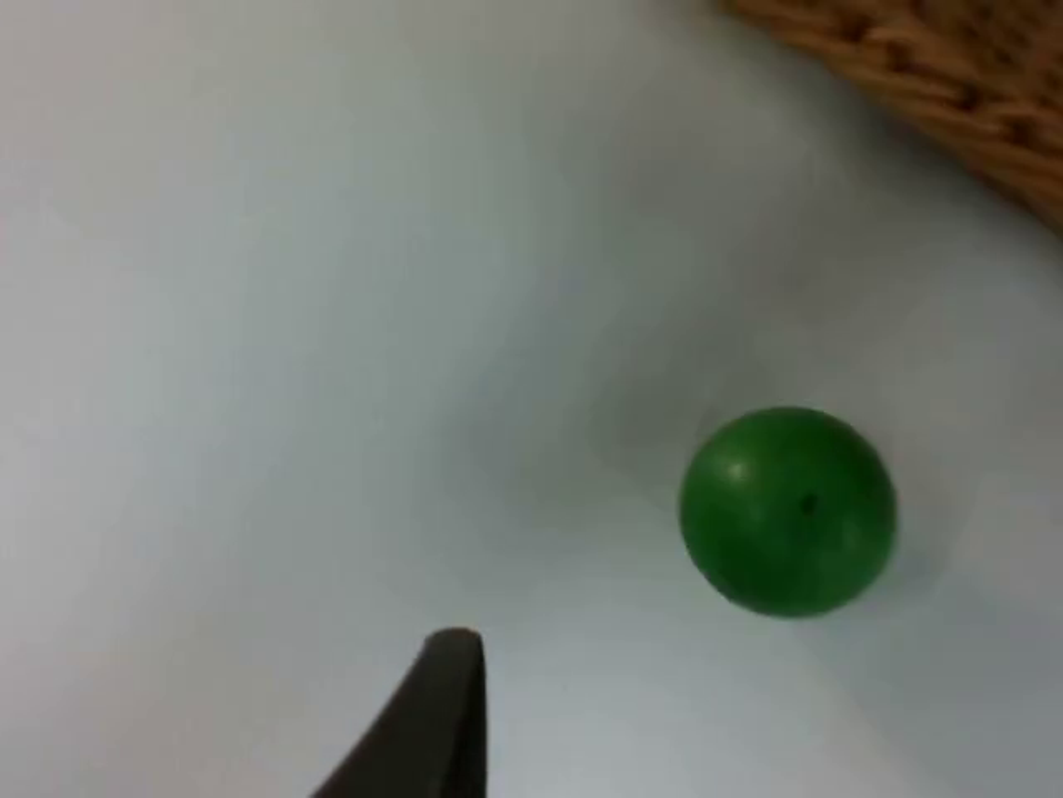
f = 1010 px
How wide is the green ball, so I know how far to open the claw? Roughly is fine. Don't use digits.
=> four centimetres
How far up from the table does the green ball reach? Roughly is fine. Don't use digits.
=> four centimetres
